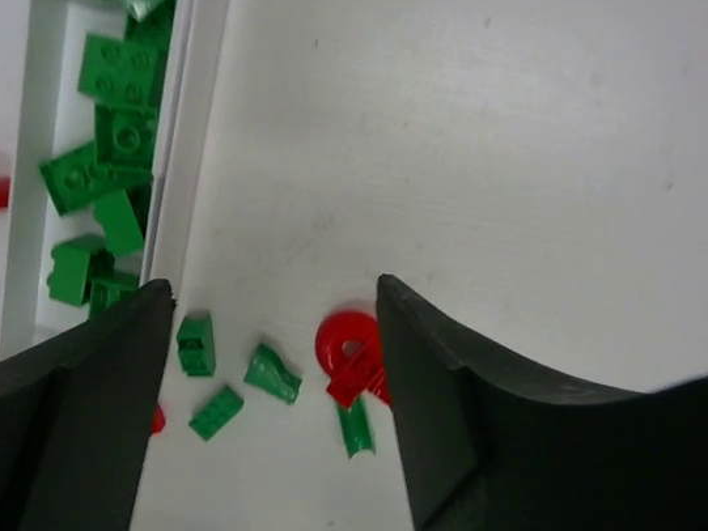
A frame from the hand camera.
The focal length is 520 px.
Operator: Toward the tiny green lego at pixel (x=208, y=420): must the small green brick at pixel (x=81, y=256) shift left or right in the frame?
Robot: Right
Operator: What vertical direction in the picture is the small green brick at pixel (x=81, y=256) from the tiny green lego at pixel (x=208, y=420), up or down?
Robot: Up
